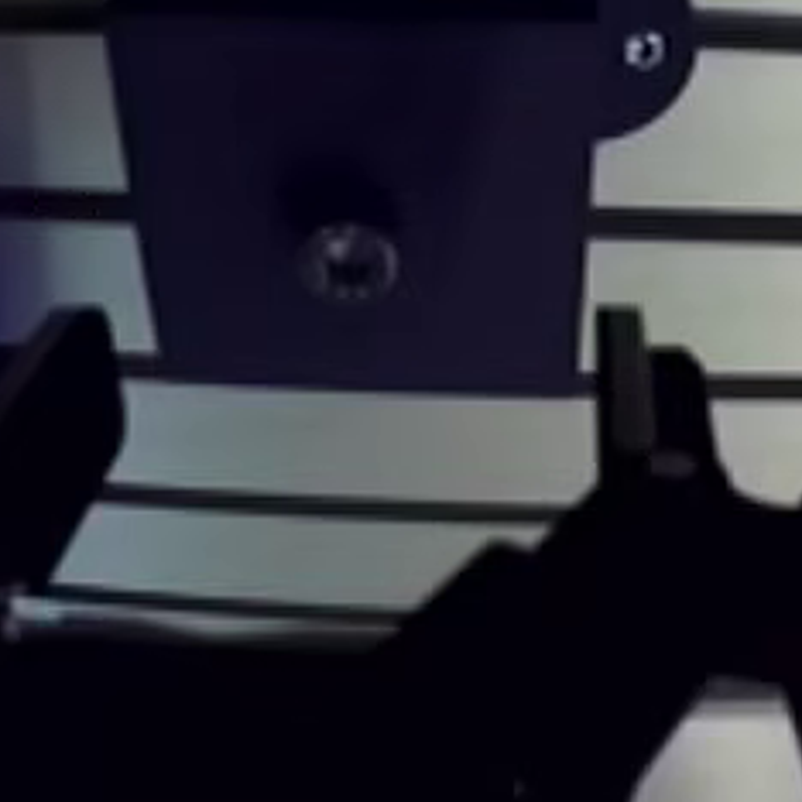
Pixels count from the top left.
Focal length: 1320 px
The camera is 9.3 inches above the tabletop.
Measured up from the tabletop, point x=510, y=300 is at 2.8 inches.
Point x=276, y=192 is 2.8 inches above the tabletop.
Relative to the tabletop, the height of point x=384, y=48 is 2.8 inches.
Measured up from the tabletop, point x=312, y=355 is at 2.8 inches.
